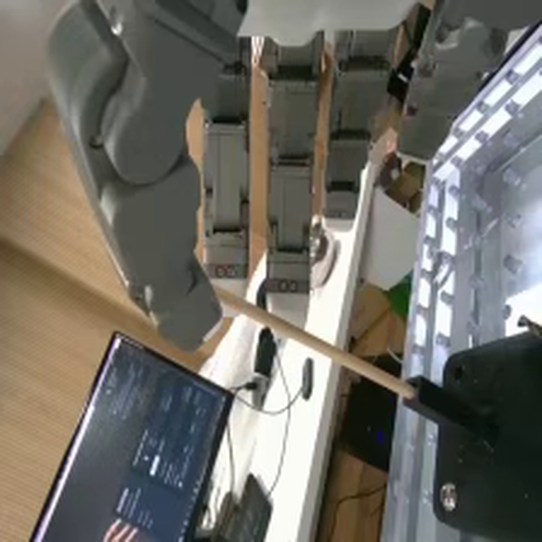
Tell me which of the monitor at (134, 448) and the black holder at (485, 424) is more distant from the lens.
the monitor
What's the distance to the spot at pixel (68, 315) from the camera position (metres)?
approx. 2.39 meters
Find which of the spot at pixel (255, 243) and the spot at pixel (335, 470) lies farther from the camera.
the spot at pixel (255, 243)
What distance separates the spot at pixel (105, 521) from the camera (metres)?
approx. 0.74 meters
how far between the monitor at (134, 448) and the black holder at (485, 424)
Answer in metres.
approx. 0.80 meters
